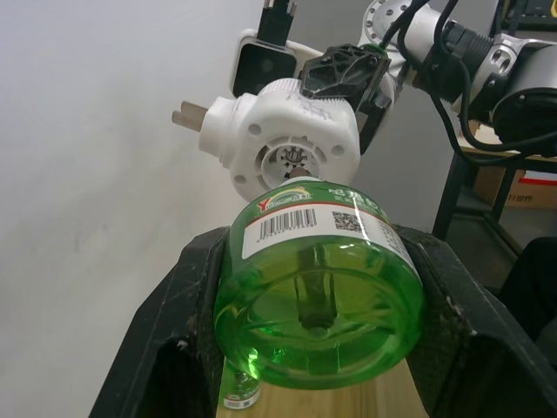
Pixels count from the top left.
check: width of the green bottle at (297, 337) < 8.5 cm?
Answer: Yes.
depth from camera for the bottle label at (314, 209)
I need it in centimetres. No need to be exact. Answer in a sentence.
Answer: From the lens, the bottle label at (314, 209) is about 7 cm away.
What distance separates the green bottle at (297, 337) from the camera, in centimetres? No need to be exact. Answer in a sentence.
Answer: In camera coordinates, the green bottle at (297, 337) has a depth of 7 cm.
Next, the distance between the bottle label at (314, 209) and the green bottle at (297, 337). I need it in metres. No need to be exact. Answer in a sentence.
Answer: The estimated distance from the green bottle at (297, 337) to the bottle label at (314, 209) is 0.03 m.
